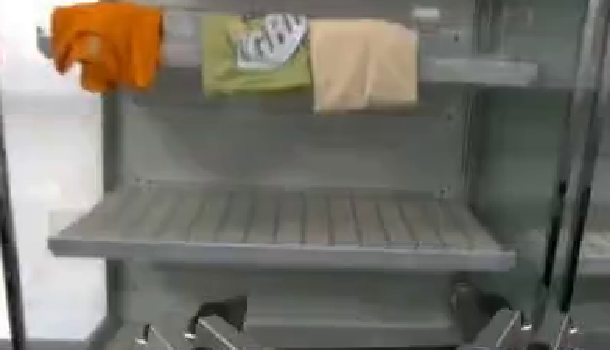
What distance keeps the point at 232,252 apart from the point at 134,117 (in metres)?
0.54

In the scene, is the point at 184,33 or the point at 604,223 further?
the point at 604,223

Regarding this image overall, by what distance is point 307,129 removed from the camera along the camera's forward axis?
1341 millimetres

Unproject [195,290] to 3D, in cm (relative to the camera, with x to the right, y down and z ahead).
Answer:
(-29.5, 31.2, 140.8)

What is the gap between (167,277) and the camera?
1.41 metres

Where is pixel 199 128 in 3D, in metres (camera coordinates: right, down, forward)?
(-0.266, -0.118, 1.346)

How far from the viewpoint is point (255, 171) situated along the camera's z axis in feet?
4.49

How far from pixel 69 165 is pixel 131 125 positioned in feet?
0.58

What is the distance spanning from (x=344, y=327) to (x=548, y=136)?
0.76 meters

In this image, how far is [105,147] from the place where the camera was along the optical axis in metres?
1.33

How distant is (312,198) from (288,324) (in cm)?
36.9

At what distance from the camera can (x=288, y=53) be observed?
922 mm

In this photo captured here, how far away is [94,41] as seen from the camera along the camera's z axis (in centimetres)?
90.7

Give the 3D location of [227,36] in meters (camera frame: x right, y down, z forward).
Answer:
(-0.134, -0.242, 0.927)

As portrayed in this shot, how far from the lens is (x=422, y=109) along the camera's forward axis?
4.337ft

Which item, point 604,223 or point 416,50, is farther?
point 604,223

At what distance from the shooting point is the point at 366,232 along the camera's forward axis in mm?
1087

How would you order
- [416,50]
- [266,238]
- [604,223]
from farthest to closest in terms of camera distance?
[604,223] > [266,238] > [416,50]

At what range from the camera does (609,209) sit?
4.293 feet

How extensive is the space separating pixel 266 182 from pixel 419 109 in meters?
0.44

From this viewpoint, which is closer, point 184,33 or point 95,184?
point 184,33

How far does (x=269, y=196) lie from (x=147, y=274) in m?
0.41

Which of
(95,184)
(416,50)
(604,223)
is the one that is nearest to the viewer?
(416,50)
